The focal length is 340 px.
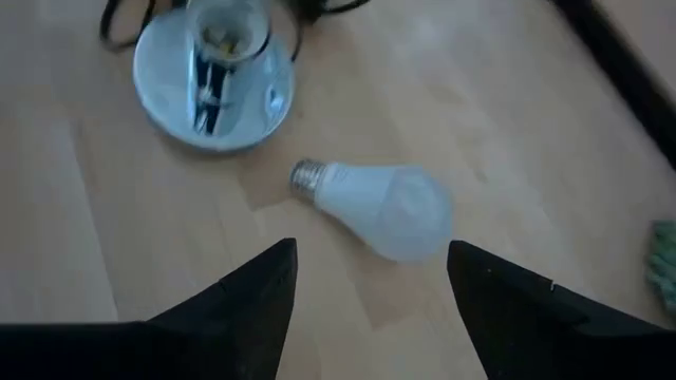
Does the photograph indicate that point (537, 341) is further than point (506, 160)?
No

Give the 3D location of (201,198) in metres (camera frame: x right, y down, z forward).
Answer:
(-0.087, 0.004, 0.214)

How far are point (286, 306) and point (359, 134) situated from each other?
18.2 centimetres

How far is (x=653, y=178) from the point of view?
307 millimetres

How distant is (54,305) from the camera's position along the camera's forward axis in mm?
178

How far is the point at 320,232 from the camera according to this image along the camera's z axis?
22.3 centimetres

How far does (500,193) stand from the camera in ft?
0.869

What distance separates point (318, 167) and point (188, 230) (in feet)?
0.294

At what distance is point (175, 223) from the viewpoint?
0.675ft

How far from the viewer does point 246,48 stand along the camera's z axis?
218mm

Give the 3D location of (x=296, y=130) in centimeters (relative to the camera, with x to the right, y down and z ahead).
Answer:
(-3.1, -4.4, 24.5)

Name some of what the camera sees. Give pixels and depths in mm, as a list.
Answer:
- lightbulb [375, 209]: 197 mm
- socket [217, 74]: 210 mm

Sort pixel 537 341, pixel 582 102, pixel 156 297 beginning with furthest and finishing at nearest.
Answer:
pixel 582 102 > pixel 156 297 > pixel 537 341

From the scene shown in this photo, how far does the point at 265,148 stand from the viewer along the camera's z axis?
0.773 feet

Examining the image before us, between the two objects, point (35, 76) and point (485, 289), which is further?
point (35, 76)

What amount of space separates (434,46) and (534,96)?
0.103 meters

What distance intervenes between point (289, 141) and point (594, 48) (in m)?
0.339

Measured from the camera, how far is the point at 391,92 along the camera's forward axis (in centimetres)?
27.6
